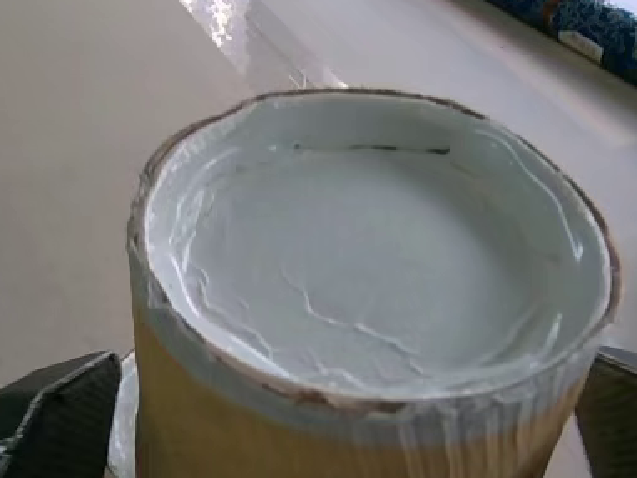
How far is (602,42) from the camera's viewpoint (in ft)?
1.460

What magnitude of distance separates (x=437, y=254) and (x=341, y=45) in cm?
37.0

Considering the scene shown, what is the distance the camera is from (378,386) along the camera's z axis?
61 mm

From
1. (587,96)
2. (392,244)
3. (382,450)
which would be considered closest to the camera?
(382,450)

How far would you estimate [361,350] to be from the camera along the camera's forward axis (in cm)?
6.6

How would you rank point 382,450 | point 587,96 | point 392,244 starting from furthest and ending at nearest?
point 587,96, point 392,244, point 382,450

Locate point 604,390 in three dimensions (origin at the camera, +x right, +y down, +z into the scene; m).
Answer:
(0.036, 0.019, 0.084)

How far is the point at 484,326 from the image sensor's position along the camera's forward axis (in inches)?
2.73

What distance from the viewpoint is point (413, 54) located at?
0.434m

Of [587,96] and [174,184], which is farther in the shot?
[587,96]

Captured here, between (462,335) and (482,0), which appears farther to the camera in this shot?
(482,0)

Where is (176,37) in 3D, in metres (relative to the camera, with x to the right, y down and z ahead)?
(-0.086, -0.121, 0.406)

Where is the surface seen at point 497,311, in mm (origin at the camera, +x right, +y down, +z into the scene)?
(19, 8, 71)

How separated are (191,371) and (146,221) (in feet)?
0.062

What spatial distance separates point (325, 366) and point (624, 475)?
4.4 centimetres

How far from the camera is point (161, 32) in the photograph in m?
0.409

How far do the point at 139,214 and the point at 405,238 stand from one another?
0.031m

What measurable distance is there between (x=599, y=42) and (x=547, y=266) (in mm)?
423

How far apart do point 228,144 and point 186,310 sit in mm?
27

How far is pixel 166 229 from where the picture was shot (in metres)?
0.073

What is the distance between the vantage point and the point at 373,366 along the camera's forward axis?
0.209 ft

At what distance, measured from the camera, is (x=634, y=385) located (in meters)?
0.079

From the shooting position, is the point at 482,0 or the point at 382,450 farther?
the point at 482,0
